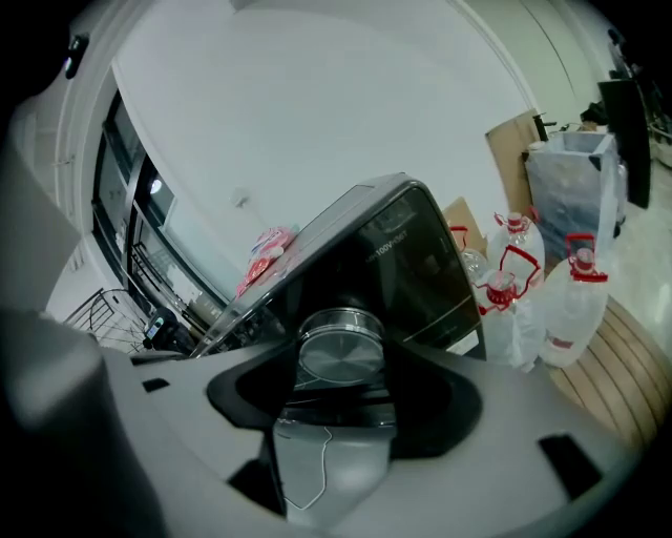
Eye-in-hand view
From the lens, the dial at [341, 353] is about 3.5 in away.
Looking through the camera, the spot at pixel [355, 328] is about 3.3 in away.
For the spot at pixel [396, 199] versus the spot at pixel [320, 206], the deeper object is the spot at pixel [320, 206].
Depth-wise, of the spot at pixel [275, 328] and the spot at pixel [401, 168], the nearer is the spot at pixel [275, 328].
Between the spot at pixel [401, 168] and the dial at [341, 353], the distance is 33.2 in.
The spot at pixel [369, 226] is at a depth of 3.1 in.
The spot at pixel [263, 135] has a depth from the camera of 24.1 in.
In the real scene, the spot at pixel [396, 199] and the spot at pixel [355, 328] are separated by 2.9 in, point to point.
